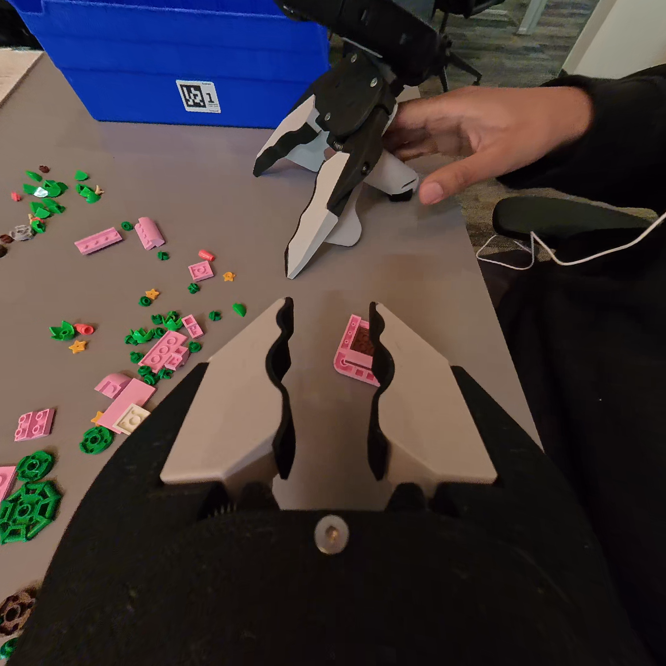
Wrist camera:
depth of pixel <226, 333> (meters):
0.224
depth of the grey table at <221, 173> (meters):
0.322
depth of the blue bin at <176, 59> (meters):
0.305
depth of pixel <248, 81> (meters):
0.325
